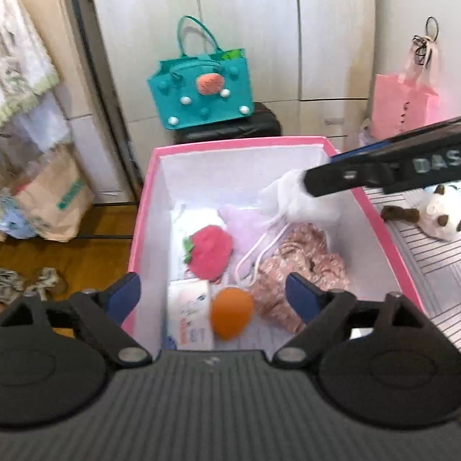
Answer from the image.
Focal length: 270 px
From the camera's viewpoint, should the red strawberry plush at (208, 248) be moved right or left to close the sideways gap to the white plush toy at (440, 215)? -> right
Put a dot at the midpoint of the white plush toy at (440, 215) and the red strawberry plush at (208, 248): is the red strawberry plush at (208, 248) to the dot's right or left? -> left
